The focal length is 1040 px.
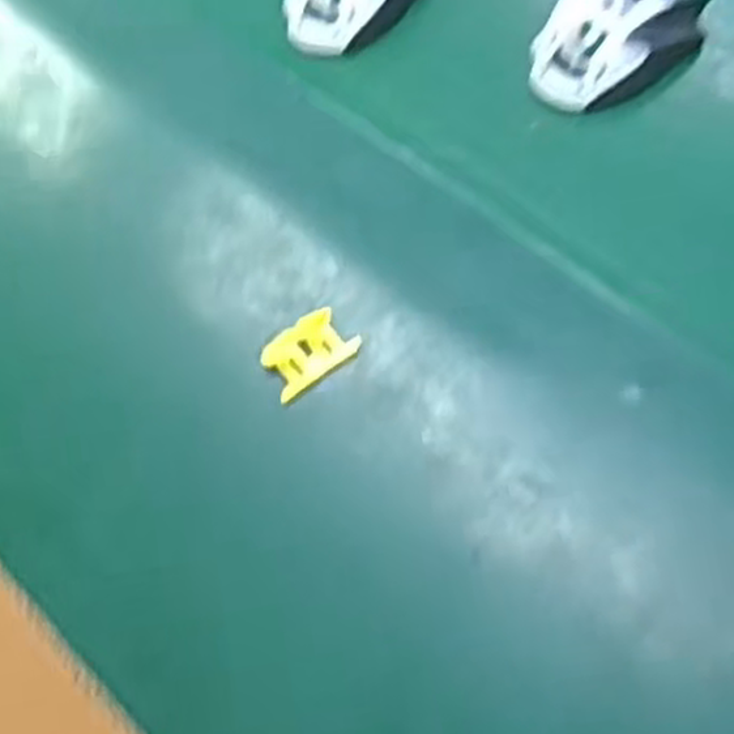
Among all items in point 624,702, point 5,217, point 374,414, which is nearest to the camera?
point 624,702

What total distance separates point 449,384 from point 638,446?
0.296 feet

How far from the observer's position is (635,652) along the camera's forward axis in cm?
44.9

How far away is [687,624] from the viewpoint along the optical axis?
450 mm

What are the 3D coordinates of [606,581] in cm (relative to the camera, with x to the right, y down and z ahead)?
(10.7, 9.6, 45.7)

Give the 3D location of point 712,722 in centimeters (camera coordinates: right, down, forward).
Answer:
(14.8, 15.2, 43.7)

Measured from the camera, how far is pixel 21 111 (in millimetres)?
610

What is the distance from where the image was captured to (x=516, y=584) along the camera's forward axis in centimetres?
46.2

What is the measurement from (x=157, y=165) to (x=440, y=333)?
0.20m

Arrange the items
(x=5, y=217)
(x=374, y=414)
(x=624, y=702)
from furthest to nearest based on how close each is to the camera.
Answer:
(x=5, y=217)
(x=374, y=414)
(x=624, y=702)

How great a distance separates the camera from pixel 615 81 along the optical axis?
55.2cm

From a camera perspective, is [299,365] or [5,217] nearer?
[299,365]

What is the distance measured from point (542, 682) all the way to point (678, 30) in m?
0.36

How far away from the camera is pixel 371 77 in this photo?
23.38 inches

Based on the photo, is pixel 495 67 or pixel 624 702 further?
pixel 495 67

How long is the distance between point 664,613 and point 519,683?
71 millimetres

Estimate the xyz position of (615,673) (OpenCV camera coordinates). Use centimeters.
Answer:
(10.9, 13.4, 44.8)

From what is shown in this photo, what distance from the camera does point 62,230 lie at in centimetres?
57.3

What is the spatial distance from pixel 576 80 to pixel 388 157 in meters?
0.11

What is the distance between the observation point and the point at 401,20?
619mm

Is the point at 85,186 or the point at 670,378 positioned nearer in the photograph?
the point at 670,378

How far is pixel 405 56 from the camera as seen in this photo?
599 mm

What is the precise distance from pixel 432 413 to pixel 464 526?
0.178 feet
